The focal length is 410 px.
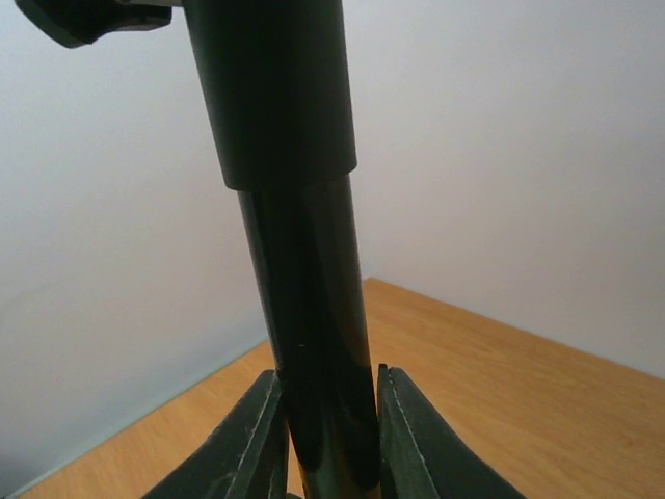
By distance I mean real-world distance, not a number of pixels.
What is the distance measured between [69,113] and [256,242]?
1.913 ft

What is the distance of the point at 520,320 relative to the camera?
594mm

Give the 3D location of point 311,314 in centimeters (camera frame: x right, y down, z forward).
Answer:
(-0.3, 1.1, 6.8)

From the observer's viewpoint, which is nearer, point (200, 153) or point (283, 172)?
point (283, 172)

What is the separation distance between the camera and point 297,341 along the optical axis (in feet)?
0.231

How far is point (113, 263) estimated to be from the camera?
0.590 m

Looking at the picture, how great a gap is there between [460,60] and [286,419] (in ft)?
1.711

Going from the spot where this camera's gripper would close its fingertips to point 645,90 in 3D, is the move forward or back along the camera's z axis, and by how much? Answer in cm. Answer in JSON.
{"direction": "forward", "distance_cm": 27.8}

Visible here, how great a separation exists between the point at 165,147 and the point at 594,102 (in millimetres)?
547

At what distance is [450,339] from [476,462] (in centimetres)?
59.1

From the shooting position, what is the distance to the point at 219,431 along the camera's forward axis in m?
0.064

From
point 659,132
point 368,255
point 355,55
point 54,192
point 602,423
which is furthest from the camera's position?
point 368,255

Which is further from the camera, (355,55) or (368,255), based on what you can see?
(368,255)

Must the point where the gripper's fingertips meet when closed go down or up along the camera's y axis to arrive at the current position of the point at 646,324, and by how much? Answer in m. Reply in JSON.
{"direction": "down", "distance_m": 0.055}

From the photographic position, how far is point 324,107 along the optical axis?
0.198 ft

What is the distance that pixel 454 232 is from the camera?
24.46 inches

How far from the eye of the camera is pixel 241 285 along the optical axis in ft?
2.401

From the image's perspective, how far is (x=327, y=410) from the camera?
75 millimetres

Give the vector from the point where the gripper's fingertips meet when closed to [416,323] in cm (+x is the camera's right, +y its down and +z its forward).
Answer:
(14.0, 9.2, 57.1)

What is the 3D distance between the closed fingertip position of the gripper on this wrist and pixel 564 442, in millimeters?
449

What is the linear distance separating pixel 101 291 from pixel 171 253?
113 mm

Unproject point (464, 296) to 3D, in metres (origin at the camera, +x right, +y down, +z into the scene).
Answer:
(0.219, 0.081, 0.660)

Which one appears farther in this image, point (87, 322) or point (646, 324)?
point (87, 322)

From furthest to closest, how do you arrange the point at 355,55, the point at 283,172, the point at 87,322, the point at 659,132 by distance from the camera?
the point at 355,55, the point at 87,322, the point at 659,132, the point at 283,172

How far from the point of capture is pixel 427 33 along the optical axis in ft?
1.699

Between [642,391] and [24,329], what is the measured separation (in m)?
0.769

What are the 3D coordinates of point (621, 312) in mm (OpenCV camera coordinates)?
(344, 77, 475)
